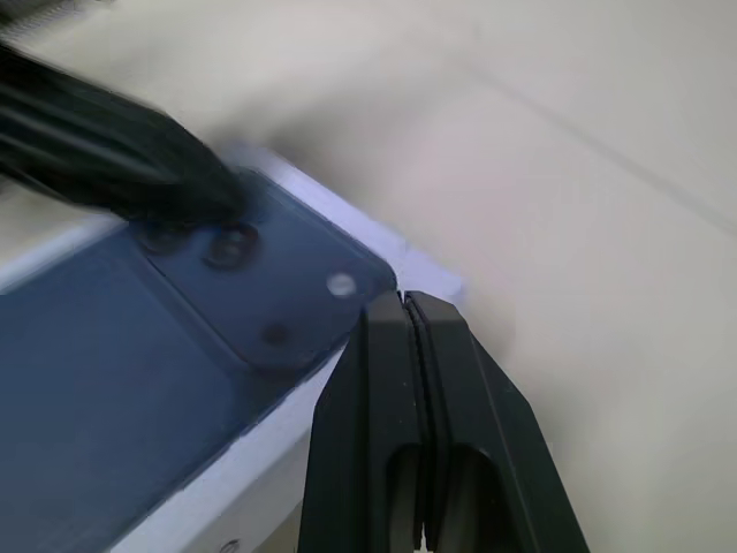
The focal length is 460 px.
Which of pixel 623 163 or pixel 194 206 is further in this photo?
pixel 623 163

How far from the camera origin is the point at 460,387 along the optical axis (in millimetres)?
65

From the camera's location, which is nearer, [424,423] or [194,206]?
[424,423]

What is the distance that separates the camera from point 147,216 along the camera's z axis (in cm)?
13.2

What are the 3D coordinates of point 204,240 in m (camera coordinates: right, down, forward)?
(-0.046, -0.010, 0.131)

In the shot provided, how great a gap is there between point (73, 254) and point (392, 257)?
90mm

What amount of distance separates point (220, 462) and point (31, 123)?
9.5cm

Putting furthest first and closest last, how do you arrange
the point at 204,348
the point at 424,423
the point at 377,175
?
the point at 377,175 → the point at 204,348 → the point at 424,423

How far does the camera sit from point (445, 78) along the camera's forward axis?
225 millimetres

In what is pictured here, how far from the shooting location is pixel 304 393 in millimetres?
104

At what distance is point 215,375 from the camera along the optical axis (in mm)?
108

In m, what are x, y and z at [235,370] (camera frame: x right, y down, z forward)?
(-0.030, 0.022, 0.107)

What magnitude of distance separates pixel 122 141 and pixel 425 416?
10.4 centimetres

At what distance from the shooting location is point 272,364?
0.352 feet

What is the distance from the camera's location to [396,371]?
68 millimetres

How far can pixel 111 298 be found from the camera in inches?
4.83

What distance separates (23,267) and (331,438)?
4.48 inches

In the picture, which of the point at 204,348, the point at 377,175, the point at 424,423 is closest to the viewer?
the point at 424,423

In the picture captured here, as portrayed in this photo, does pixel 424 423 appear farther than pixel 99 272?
No

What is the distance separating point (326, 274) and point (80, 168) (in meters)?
0.07

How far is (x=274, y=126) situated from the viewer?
0.20m

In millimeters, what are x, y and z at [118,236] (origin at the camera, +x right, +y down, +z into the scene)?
(-72, -12, 133)

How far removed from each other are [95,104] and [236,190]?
4.1cm
